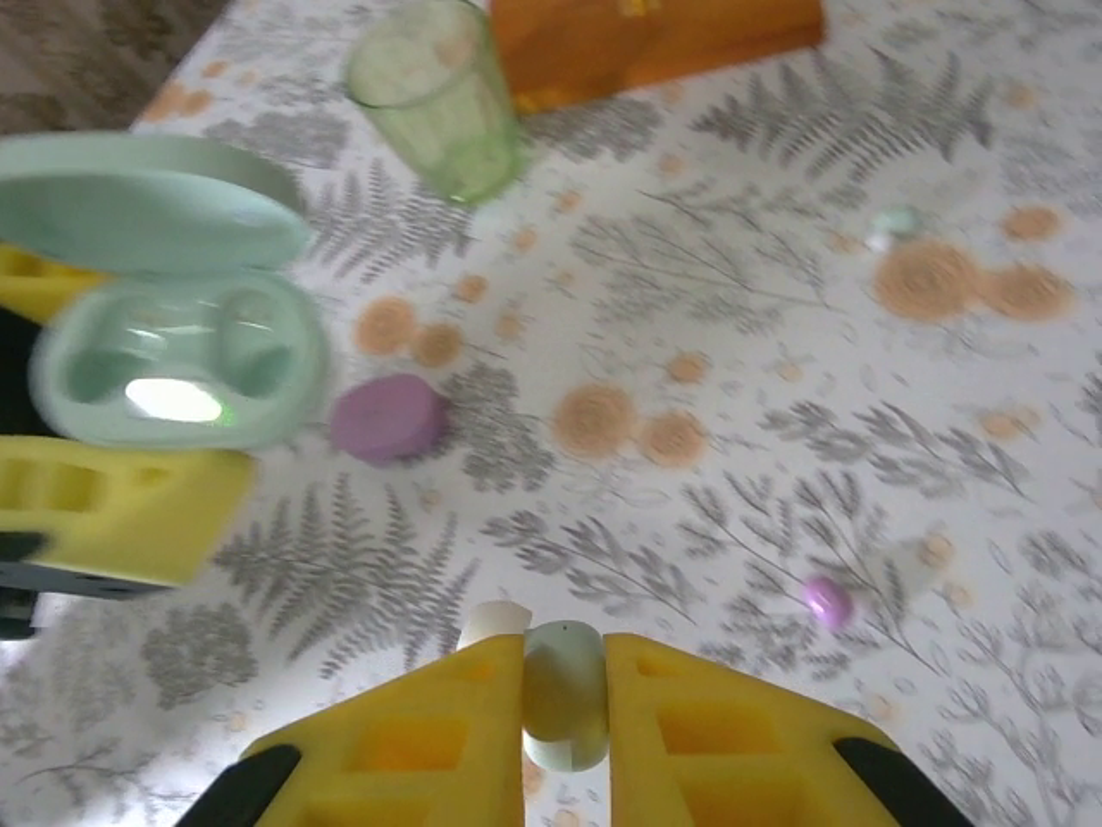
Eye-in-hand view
In this image, is the oval purple case at pixel (388, 419) narrower than 10 centimetres? Yes or no? yes
What's the depth of the lilac-purple earbud at pixel (827, 600) in this frame, in cm? Reply in plain English. Looking through the camera, the lilac-purple earbud at pixel (827, 600) is about 26.4 centimetres away.
Tell me the distance between the camera and the pale whitish earbud at pixel (565, 698). Measure in cm. Reply in plain English. Looking through the camera, the pale whitish earbud at pixel (565, 698) is about 9.3 centimetres away.
Any idea how far the oval purple case at pixel (388, 419) is from the lilac-purple earbud at pixel (827, 600), in cm? Reply in plain English. Going straight from the oval purple case at pixel (388, 419) to the lilac-purple earbud at pixel (827, 600) covers 22.0 centimetres.
